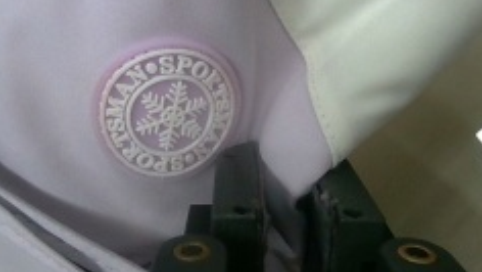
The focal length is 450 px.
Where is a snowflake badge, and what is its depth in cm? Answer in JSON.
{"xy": [166, 113], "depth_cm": 8.7}
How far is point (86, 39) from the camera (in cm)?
8.1
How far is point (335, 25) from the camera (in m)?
0.084
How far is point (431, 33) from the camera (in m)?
0.080
